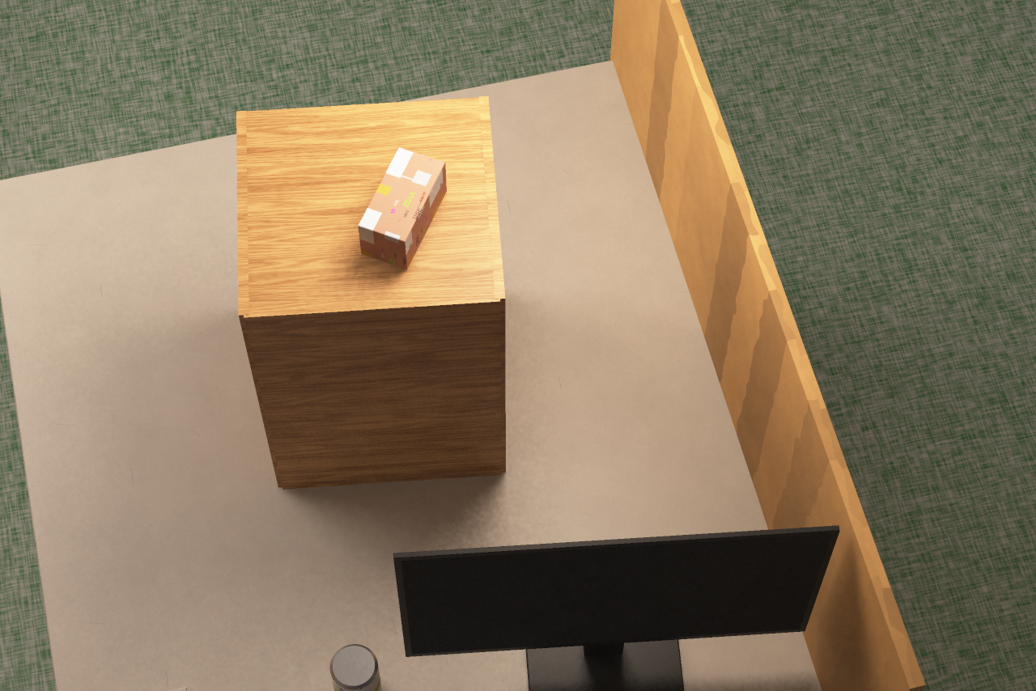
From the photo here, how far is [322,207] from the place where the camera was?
2.686 metres

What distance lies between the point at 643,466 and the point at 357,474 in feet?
1.409

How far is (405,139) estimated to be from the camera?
273.9cm

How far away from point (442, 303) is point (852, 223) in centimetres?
189.6

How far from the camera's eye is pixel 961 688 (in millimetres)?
3818

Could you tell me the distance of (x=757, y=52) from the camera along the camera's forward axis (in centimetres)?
453.8

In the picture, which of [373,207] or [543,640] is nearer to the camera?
[373,207]

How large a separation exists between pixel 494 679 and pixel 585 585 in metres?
0.325

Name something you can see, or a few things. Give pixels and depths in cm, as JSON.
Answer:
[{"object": "can", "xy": [355, 669], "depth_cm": 278.8}]

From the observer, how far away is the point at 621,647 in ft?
9.496

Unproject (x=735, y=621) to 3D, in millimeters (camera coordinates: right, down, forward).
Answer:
(299, 379, 2806)

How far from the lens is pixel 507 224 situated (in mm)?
3284

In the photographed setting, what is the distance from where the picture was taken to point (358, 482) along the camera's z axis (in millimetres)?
3053

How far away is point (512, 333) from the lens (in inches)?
125.42

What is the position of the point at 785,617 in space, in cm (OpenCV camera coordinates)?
(36.8, 37.5, 280.9)

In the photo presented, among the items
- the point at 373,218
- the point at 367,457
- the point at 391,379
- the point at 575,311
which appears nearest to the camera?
the point at 373,218

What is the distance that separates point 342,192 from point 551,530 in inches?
25.28

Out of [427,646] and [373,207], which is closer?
[373,207]
